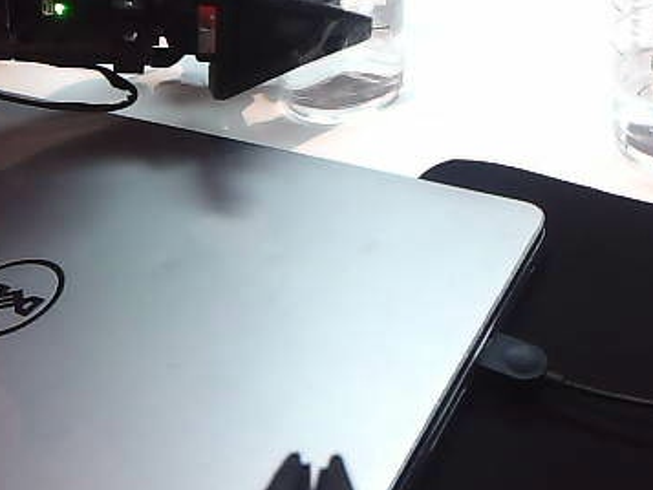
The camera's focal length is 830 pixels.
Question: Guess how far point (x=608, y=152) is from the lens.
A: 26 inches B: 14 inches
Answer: B

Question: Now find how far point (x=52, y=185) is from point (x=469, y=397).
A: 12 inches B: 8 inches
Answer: B

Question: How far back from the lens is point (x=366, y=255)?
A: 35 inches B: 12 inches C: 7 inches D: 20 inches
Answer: B

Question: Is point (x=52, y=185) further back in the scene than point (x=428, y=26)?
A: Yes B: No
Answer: B

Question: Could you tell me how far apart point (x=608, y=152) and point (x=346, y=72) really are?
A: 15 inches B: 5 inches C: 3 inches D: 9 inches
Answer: B

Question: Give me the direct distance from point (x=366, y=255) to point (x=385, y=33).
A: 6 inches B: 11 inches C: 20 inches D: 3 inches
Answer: A

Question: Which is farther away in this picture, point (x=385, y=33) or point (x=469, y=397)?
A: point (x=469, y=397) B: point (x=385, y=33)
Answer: B

